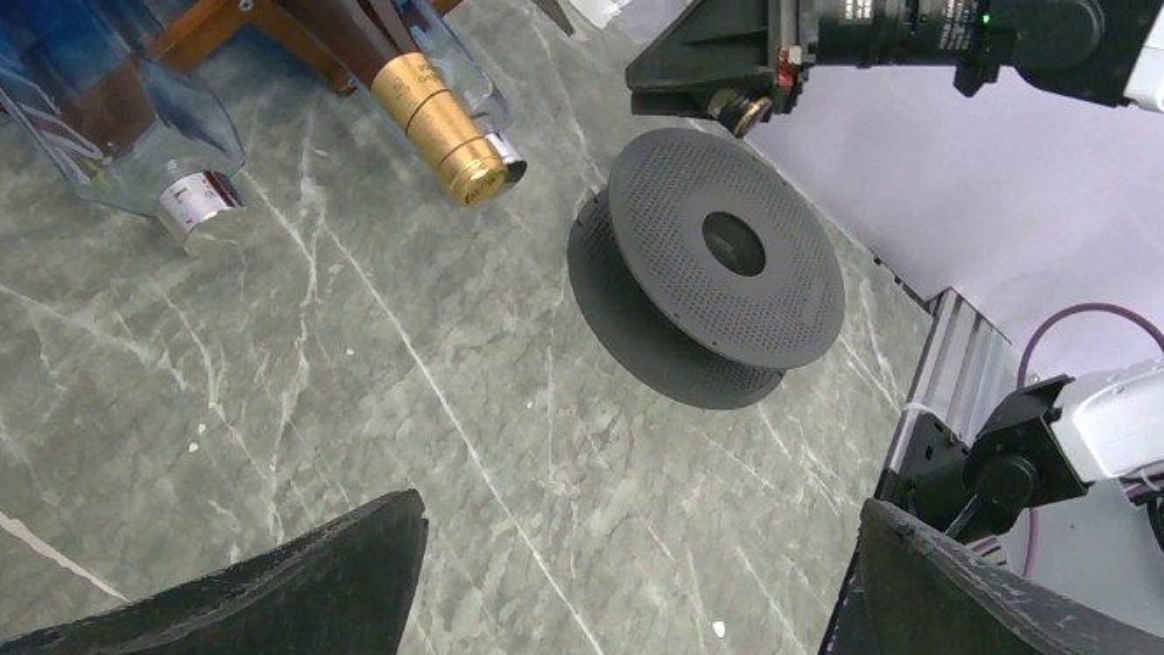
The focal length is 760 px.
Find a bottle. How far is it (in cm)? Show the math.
Position in the image: (128, 123)
Opposite edges: (40, 146), (151, 60)
Span in the image = √((151 - 40)² + (146 - 60)²) = 140 px
Real span ≈ 6.0 cm
Distance = focal length × real span / span in the image = 760 × 6.0 / 140 = 32.6 cm
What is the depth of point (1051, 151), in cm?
66.0
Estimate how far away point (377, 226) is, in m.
0.464
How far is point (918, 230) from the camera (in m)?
0.762
